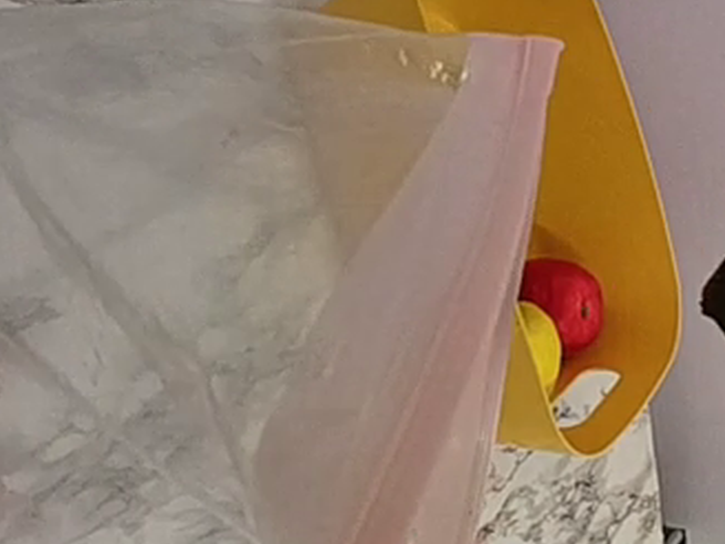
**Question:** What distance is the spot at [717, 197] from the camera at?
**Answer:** 67.5 centimeters

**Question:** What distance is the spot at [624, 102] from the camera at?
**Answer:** 49.1 centimeters

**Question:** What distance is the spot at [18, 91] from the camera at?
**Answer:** 30.4 centimeters

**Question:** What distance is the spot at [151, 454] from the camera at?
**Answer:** 30.0 centimeters

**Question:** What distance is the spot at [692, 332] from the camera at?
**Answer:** 72.3 centimeters

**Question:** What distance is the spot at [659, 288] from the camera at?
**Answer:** 51.3 centimeters

